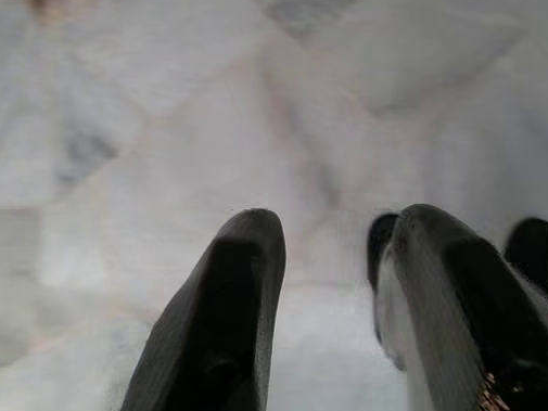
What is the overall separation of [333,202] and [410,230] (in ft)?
1.78

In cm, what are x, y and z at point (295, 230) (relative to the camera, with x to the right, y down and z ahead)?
(3.2, 3.6, 63.8)

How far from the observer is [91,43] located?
2.490 ft

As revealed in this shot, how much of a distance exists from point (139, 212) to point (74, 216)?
0.11 meters

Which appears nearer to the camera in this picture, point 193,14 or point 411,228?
point 411,228

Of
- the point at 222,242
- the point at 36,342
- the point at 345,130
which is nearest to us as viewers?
the point at 222,242

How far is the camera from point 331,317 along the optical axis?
63.1 cm

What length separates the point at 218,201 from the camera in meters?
0.65

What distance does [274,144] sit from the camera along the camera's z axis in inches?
25.15

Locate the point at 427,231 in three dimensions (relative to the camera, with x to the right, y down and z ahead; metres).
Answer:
(0.029, 0.005, 0.081)

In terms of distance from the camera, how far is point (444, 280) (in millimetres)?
68

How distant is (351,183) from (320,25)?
9.13 inches

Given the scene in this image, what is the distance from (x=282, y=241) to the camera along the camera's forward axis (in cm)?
10.0

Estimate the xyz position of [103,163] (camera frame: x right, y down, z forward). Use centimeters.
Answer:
(-25.7, -6.4, 68.8)

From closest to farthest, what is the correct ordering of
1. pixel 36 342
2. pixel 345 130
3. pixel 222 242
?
1. pixel 222 242
2. pixel 345 130
3. pixel 36 342

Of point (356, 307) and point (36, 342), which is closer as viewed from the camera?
point (356, 307)

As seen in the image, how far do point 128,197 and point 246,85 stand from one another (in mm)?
242

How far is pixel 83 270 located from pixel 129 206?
0.406ft

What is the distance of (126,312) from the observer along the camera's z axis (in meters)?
0.68

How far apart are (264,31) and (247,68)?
0.06 meters

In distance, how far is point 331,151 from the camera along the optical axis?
62.7cm

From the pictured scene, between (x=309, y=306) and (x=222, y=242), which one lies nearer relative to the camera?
(x=222, y=242)

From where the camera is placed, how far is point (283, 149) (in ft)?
2.09
